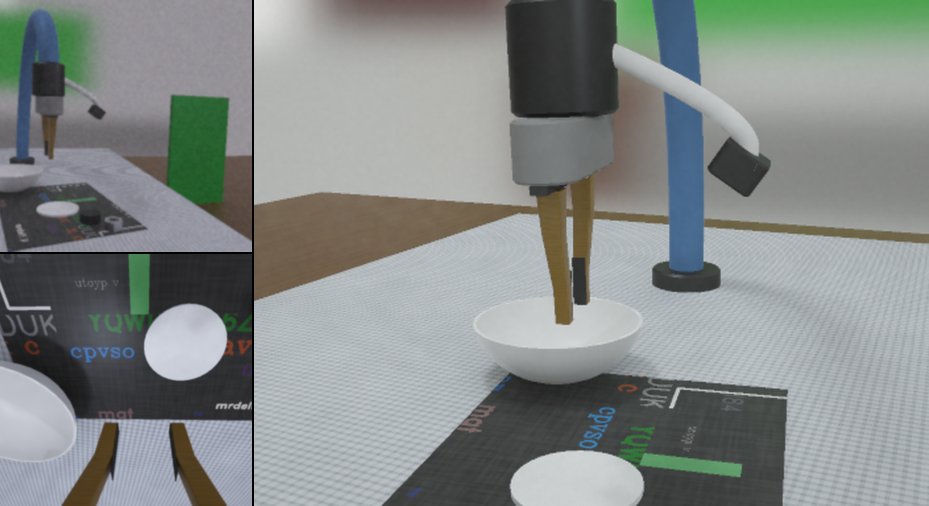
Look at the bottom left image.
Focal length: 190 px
The axial distance from the jaws to the coaster at (185,342) is 104 mm.
The camera's distance to the bowl at (19,413) comes out to 275 mm.
Compared with the jaws, the bowl at (19,413) is off to the left.
Relative to the gripper, the coaster at (185,342) is on the right.
